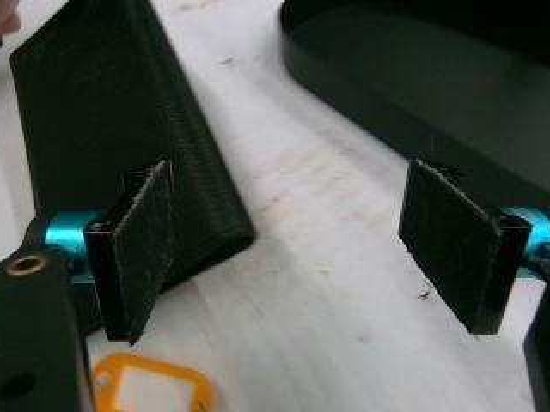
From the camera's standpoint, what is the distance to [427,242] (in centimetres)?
9.8

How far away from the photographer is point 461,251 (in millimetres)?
83

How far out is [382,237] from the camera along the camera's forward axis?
0.176m

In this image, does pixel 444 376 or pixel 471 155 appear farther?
pixel 471 155

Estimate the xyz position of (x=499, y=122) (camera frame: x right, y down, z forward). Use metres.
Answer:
(0.129, -0.048, 0.219)

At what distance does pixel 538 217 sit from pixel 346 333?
8.5 cm

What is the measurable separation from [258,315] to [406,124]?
0.119 m

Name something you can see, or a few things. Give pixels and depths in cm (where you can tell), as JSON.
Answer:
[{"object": "wallet", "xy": [119, 121]}, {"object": "orange tag", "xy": [146, 388], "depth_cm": 13.4}]

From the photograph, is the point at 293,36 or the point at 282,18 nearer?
the point at 282,18

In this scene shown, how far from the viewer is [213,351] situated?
147mm

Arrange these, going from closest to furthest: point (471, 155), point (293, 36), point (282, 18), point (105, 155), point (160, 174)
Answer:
point (160, 174), point (471, 155), point (105, 155), point (282, 18), point (293, 36)

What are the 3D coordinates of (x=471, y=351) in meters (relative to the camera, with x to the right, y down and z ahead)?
(0.073, 0.054, 0.142)

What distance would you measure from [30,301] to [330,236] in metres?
0.136

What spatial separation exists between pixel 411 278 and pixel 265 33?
9.48 inches

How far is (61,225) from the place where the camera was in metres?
0.081

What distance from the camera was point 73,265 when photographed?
77 mm

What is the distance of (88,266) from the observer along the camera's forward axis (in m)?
0.078

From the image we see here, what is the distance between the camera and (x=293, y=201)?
19.3 cm
